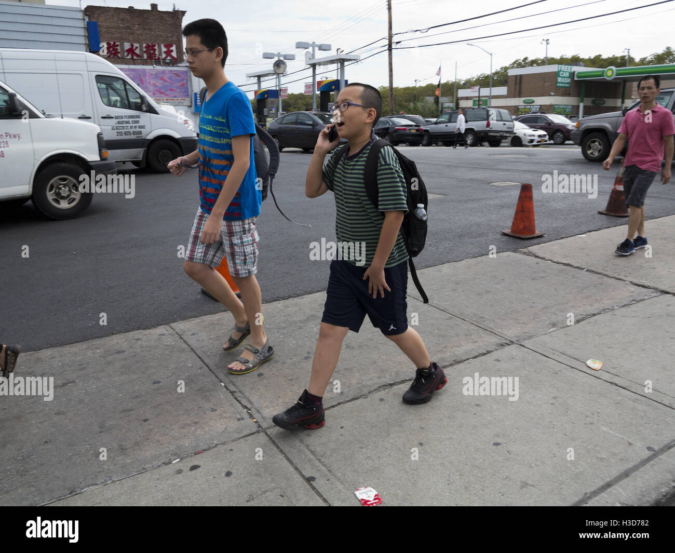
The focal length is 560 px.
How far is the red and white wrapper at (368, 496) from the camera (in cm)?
238.7
